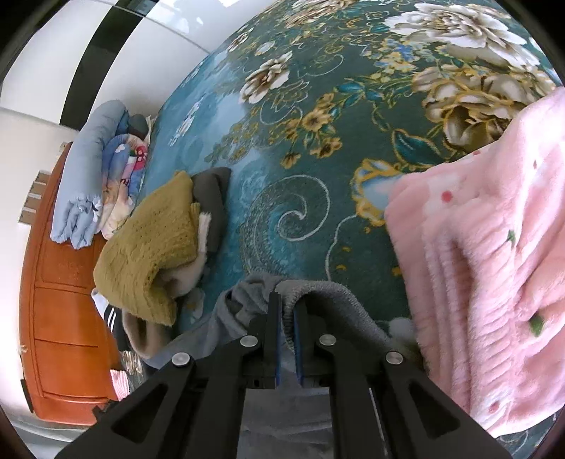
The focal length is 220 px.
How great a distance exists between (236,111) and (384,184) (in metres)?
0.367

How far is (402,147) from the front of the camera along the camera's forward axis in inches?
7.09

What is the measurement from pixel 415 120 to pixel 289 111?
0.195 meters

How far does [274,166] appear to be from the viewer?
290 millimetres

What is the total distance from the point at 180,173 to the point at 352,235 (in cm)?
34.4

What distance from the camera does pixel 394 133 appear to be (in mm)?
187

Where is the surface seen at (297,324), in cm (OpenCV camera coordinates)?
(0.7, 3.7, 9.5)

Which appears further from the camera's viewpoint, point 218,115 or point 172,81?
point 172,81

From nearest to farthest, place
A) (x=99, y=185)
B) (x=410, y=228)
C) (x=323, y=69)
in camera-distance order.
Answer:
(x=410, y=228) → (x=323, y=69) → (x=99, y=185)

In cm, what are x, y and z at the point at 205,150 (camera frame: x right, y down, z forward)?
(-17.6, -21.4, 44.6)

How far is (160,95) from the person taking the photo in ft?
3.618

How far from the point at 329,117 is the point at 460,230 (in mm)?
238

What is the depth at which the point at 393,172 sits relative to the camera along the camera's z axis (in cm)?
18.5

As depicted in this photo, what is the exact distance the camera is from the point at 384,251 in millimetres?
180

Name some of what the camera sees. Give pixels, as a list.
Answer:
- pink fleece garment [494, 275]

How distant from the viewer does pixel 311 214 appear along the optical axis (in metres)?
0.238

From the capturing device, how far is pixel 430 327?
0.106 metres

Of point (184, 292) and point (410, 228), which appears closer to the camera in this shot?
point (410, 228)
